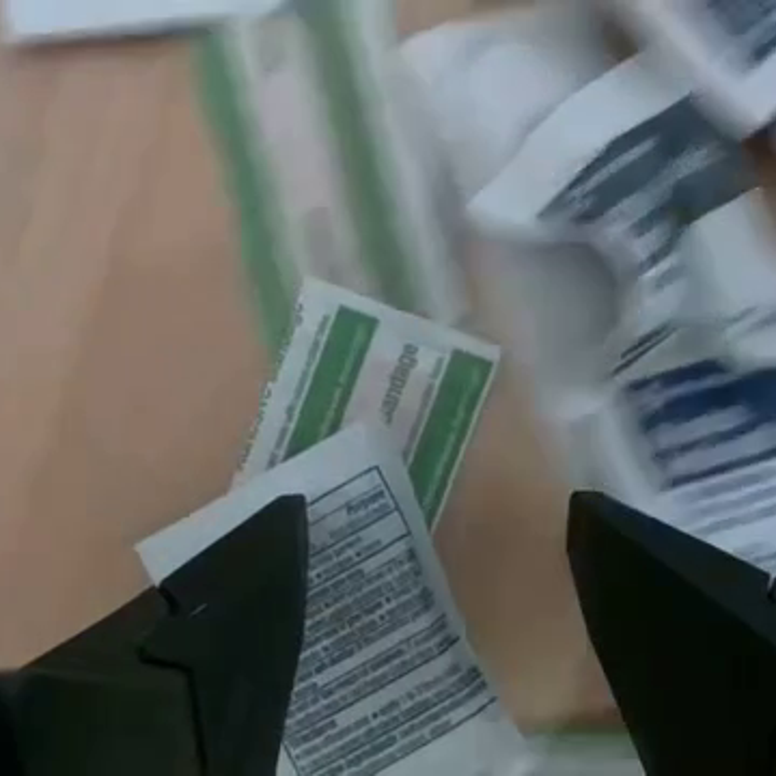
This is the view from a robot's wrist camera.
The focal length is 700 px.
Is the gripper's aim within 4cm of the green-striped strip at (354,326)? Reply YES or NO.
YES

From the white printed packet at (378,367), in which camera directions and by how much does the green-striped strip at (354,326) lie? Left/right, up/down, forward/back please.
0.4cm to the left, 0.7cm up, 0.0cm forward

